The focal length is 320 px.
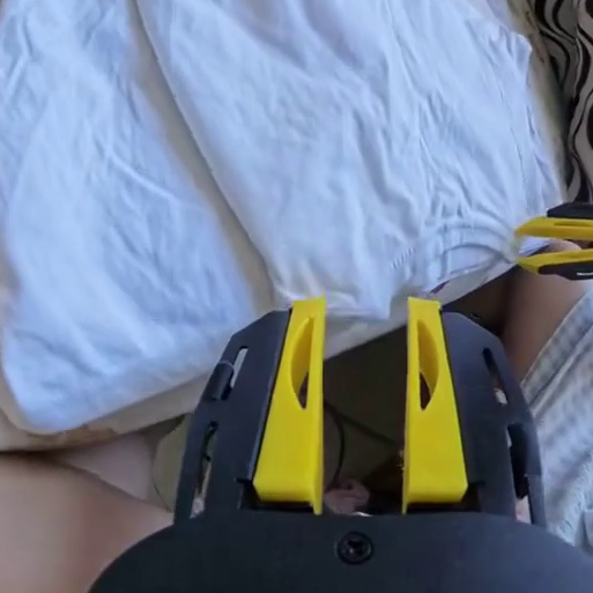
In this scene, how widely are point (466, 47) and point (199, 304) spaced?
0.482m

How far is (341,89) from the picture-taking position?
238 millimetres

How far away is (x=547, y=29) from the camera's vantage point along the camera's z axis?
24.30 inches

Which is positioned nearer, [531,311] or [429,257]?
[429,257]

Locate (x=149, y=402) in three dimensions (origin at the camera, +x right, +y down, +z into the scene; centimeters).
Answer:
(-10.6, 7.4, 21.6)

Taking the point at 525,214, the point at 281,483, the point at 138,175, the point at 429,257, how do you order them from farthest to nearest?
the point at 525,214 → the point at 429,257 → the point at 138,175 → the point at 281,483

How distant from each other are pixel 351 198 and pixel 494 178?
235mm

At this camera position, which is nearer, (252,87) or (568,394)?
(252,87)

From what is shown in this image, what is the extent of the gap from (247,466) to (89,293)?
0.151 m

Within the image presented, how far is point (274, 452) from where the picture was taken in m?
0.070

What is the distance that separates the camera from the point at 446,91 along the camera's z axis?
1.008 ft

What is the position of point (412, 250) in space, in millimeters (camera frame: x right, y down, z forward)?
(106, -43, 285)

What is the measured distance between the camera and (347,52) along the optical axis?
24.0 cm

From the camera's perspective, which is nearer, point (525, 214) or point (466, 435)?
point (466, 435)

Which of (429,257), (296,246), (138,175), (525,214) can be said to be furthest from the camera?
(525,214)

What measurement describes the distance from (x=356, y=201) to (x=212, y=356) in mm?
159

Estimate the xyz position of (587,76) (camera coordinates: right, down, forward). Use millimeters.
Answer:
(685, -561, 468)

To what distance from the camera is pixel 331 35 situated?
23.0cm

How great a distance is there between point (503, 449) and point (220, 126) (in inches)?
8.70

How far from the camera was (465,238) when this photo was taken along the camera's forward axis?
0.326 m

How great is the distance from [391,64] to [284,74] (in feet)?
0.432

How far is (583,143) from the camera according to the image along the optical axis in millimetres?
522

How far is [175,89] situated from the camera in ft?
0.582
